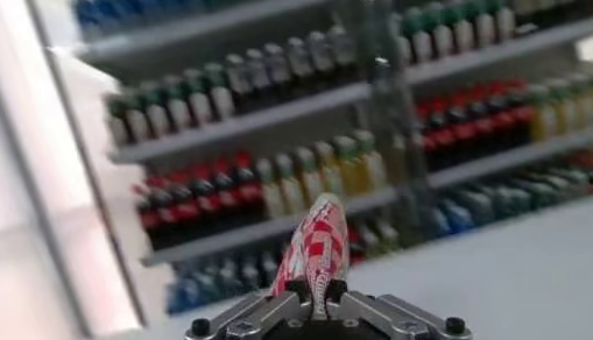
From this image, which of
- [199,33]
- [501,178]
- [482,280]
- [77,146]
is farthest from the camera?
[77,146]

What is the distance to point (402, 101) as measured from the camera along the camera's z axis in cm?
119.8

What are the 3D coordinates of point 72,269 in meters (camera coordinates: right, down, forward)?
(-1.125, 0.499, 1.878)

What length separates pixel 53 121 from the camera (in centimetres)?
182.4

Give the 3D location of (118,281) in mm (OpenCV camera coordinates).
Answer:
(-908, 565, 1906)

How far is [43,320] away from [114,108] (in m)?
1.379

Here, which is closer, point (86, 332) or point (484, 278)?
point (484, 278)

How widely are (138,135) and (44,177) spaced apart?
3.087 ft

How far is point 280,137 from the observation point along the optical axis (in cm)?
151.9

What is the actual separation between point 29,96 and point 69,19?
41.4 centimetres

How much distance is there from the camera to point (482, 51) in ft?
4.077

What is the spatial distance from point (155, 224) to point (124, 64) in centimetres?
54.1

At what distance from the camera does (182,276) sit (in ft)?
4.333

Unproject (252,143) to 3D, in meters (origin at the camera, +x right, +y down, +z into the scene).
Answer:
(-0.171, -0.099, 1.486)

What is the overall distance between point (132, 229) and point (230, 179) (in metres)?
0.811

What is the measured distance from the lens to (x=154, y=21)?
124.6cm

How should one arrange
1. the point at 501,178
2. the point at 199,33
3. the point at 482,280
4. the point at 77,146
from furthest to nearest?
1. the point at 77,146
2. the point at 501,178
3. the point at 199,33
4. the point at 482,280

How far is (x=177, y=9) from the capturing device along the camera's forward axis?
126.4 cm

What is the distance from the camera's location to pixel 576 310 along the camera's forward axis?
0.407 meters

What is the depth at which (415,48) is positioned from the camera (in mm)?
1241

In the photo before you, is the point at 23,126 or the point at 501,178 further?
the point at 23,126

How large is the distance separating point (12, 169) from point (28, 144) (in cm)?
14.9

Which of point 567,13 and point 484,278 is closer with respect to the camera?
point 484,278
